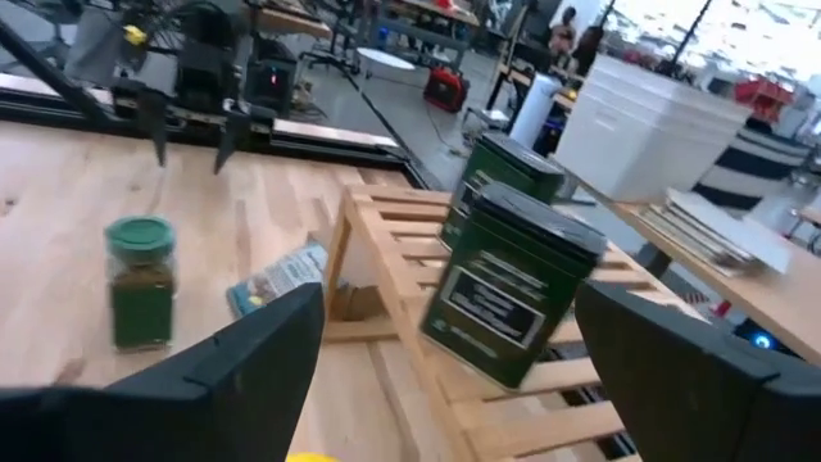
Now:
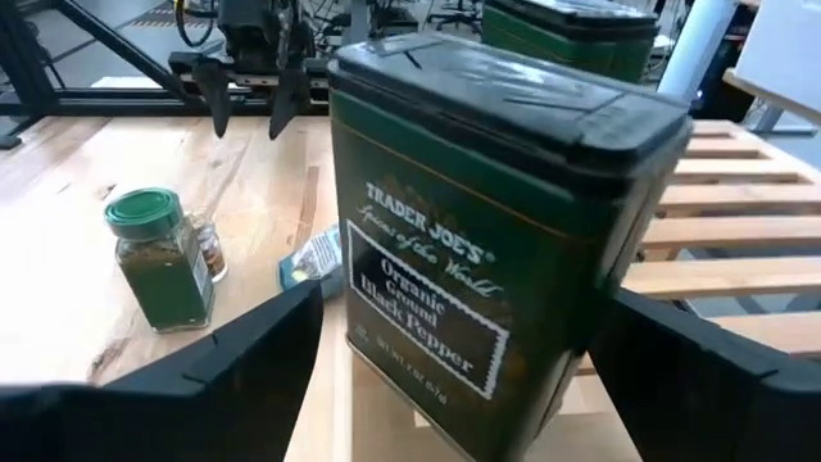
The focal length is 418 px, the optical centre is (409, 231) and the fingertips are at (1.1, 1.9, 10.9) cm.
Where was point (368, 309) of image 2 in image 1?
[453, 311]
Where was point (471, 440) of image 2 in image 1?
[502, 375]
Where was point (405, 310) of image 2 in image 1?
[485, 310]
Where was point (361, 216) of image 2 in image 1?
[470, 264]
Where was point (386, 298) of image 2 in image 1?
[473, 304]
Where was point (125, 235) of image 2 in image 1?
[123, 257]
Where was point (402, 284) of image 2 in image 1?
[488, 296]
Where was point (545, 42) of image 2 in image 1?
[518, 177]
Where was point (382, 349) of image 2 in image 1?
[454, 333]
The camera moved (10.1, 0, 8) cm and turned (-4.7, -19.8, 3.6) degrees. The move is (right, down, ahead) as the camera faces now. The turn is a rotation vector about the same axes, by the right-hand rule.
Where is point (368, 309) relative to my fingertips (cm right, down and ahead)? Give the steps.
Same point in image 1: (453, 311)
Lens distortion: small
With the camera's turn undone = (453, 311) rotated by (4.7, 19.8, -3.6) degrees = (614, 274)
Shift in x = 614 - 368 = 246 px
Pixels from centre = 614 - 409 = 205 px
Depth = (focal length · move right - pixels from centre · move ahead) / shift = (418 · 10.1 - 205 · 8) / 246 = (4221.8 - 1640) / 246 = 2581.8 / 246 = 10.5 cm
Right of the camera = (x - centre x) · depth / focal length = (368 - 409) · 10.5 / 418 = -1.0 cm
Down from the camera = (y - centre y) · depth / focal length = (309 - 231) · 10.5 / 418 = 2.0 cm
From the fingertips = (right, down, depth) - fingertips = (-1.0, 2.0, 10.5) - (1.1, 1.9, 10.9) = (-2.1, 0.1, -0.4) cm
If I closed now, would that point be between the fingertips? maybe
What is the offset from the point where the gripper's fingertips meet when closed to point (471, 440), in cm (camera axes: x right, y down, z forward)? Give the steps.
Same point in image 1: (502, 375)
Lens distortion: small
With the camera's turn undone = (502, 375) rotated by (4.7, 19.8, -3.6) degrees = (678, 345)
Shift in x = 678 - 471 = 207 px
Pixels from centre = 678 - 409 = 269 px
Depth = (focal length · move right - pixels from centre · move ahead) / shift = (418 · 10.1 - 269 · 8) / 207 = (4221.8 - 2152) / 207 = 2069.8 / 207 = 10.0 cm
Right of the camera = (x - centre x) · depth / focal length = (471 - 409) · 10.0 / 418 = 1.5 cm
Down from the camera = (y - centre y) · depth / focal length = (440 - 231) · 10.0 / 418 = 5.0 cm
From the fingertips = (right, down, depth) - fingertips = (1.5, 5.0, 10.0) - (1.1, 1.9, 10.9) = (0.4, 3.1, -0.9) cm
If I closed now, would that point be between the fingertips? no
